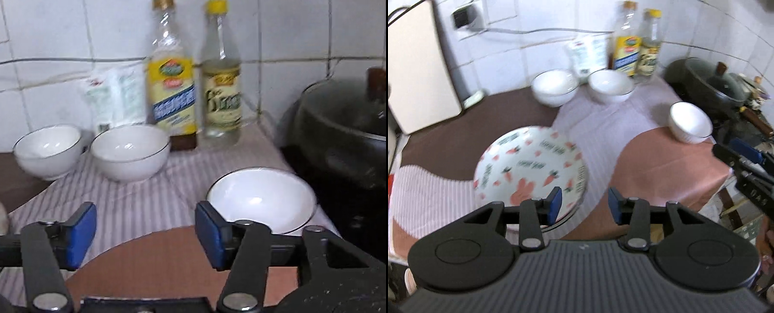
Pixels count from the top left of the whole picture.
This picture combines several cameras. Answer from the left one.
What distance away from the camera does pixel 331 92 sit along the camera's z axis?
1.567 ft

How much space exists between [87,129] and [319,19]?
1.653 ft

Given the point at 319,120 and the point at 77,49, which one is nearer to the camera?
the point at 319,120

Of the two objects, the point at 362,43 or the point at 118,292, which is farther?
the point at 362,43

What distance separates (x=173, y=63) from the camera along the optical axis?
19.02 inches

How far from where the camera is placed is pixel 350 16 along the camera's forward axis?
1.790 ft

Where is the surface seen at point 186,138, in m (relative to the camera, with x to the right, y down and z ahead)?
(-0.011, -0.031, 0.550)

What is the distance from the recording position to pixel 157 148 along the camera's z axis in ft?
1.64

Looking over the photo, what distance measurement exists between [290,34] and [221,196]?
0.36 meters

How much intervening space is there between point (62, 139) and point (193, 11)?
0.32 m

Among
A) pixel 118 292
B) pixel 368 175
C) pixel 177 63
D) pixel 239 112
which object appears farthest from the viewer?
pixel 239 112

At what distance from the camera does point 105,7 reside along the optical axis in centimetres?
48.4

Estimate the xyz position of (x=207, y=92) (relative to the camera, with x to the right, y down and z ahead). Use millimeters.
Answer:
(26, -107, 527)

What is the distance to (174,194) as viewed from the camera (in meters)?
0.45

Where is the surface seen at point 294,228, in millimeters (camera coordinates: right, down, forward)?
(113, 79, 333)

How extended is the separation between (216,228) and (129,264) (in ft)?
0.89

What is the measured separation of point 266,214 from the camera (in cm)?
37.4

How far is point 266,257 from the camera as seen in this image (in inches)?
3.11

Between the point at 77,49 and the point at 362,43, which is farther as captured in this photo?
the point at 362,43

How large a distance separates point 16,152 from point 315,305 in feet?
1.70

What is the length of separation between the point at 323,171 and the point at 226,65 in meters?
0.23

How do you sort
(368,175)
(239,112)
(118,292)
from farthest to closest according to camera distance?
(239,112) → (368,175) → (118,292)

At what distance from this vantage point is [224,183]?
1.231 ft
